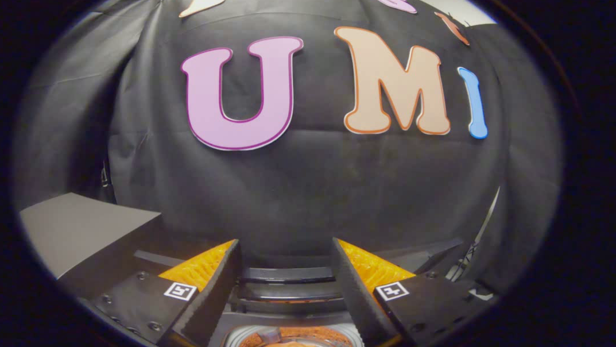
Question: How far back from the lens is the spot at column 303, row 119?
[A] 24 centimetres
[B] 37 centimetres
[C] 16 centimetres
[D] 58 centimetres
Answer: B

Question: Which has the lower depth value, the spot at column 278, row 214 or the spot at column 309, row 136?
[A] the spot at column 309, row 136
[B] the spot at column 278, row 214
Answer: A

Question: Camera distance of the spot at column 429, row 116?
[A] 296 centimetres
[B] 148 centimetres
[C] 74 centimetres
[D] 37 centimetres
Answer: D

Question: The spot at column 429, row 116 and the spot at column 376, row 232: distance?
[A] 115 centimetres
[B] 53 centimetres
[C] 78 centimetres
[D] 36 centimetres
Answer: D

